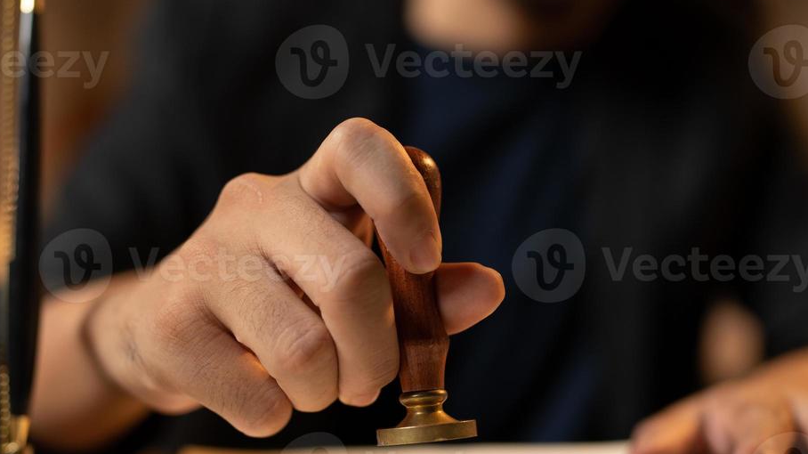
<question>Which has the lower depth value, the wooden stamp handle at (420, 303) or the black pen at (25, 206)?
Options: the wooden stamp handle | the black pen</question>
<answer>the wooden stamp handle</answer>
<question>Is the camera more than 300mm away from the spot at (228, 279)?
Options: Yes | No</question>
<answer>Yes</answer>
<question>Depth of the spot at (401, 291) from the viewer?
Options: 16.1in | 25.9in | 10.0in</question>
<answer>16.1in</answer>
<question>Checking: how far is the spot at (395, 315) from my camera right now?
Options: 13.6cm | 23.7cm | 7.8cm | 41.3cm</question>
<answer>41.3cm</answer>
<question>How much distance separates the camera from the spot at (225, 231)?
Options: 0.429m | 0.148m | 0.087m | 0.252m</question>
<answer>0.429m</answer>
